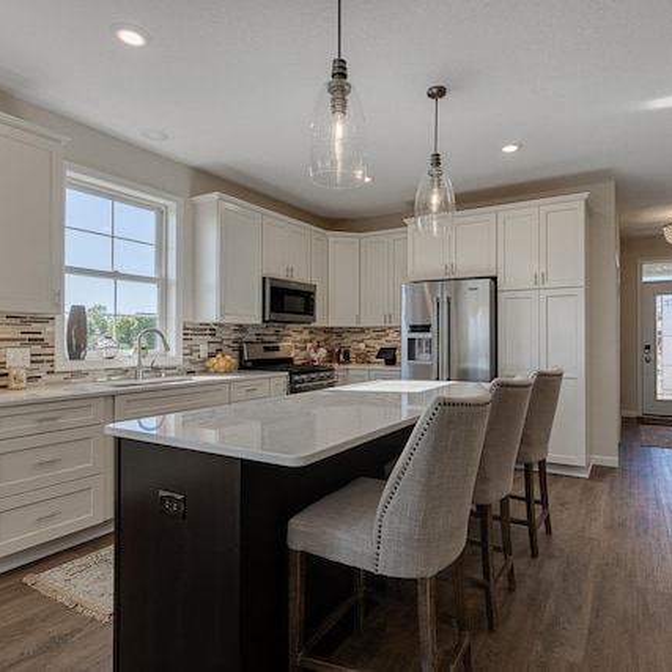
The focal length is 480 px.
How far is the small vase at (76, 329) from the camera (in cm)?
322.5
